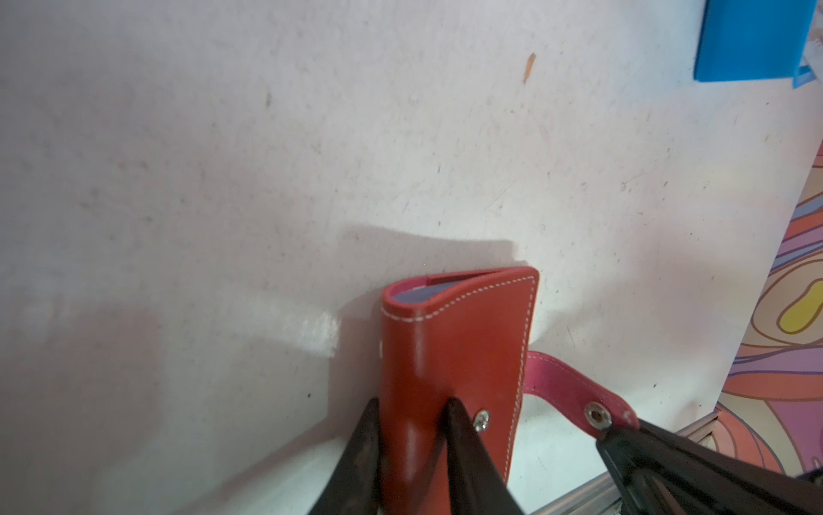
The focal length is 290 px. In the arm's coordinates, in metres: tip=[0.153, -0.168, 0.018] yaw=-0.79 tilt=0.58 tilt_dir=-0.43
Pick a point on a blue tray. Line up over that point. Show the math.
Blue tray: pixel (753, 41)
Spot straight below the gripper: (412, 419)
Offset right in the picture ≈ 0.190 m
Offset up in the picture ≈ 0.132 m
Picture right, in the arm's axes = (cos(yaw), sin(yaw)) = (cos(-0.79), sin(-0.79)) = (0.704, -0.710)
Picture up, in the arm's axes = (-sin(yaw), cos(yaw)) = (0.710, 0.704)
Move = offset right · picture right + offset up · picture up = 0.190 · (0.704, -0.710) + 0.132 · (0.710, 0.704) = (0.227, -0.042) m
Target = tip + move = (0.153, -0.168) + (0.227, -0.042) = (0.380, -0.210) m
Length of the move = √(0.227² + (-0.042)²) = 0.231 m
Lined up to begin with (within 0.02 m)? 0.231 ≥ 0.02, so no
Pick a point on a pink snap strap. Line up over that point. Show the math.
Pink snap strap: pixel (565, 383)
Spot straight below the gripper: (412, 419)
Offset right in the picture ≈ 0.074 m
Offset up in the picture ≈ -0.011 m, after correcting for the viewing angle (in raw pixels, the point is above the landing spot)
Picture right, in the arm's axes = (cos(yaw), sin(yaw)) = (cos(-0.79), sin(-0.79)) = (0.704, -0.710)
Picture up, in the arm's axes = (-sin(yaw), cos(yaw)) = (0.710, 0.704)
Move = offset right · picture right + offset up · picture up = 0.074 · (0.704, -0.710) + (-0.011) · (0.710, 0.704) = (0.044, -0.060) m
Target = tip + move = (0.153, -0.168) + (0.044, -0.060) = (0.197, -0.228) m
Length of the move = √(0.044² + (-0.060)²) = 0.074 m
Lined up to begin with (within 0.02 m)? 0.074 ≥ 0.02, so no
